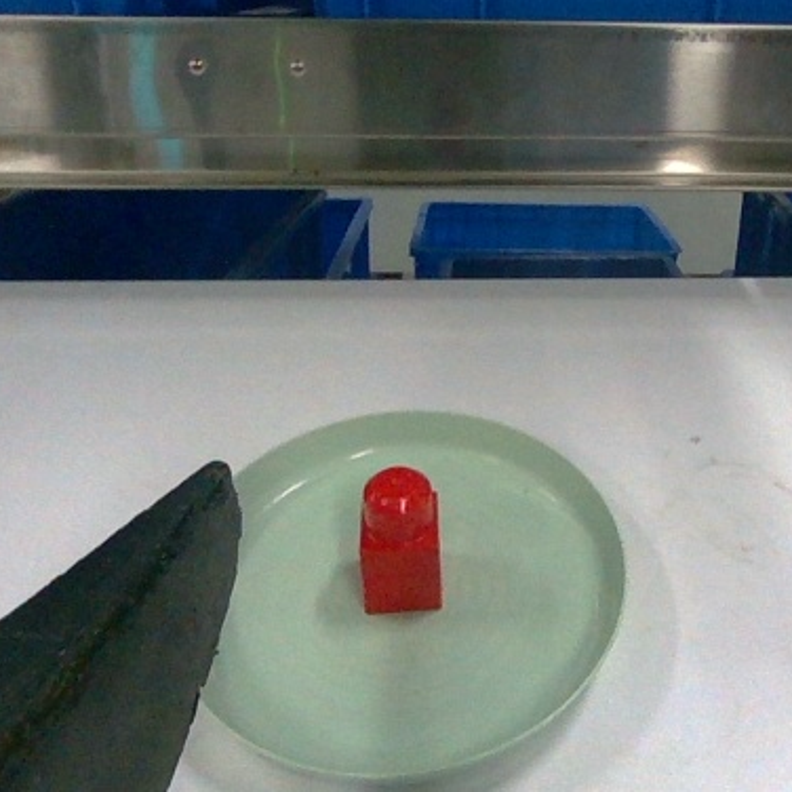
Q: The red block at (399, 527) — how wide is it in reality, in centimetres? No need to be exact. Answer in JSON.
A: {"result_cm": 3}
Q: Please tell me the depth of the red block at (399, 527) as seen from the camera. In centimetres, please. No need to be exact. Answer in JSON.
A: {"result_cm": 31}
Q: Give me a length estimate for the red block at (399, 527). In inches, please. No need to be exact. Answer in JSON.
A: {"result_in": 2}
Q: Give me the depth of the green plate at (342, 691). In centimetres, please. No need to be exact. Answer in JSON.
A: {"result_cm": 31}
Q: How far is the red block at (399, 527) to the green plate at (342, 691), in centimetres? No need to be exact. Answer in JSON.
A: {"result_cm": 6}
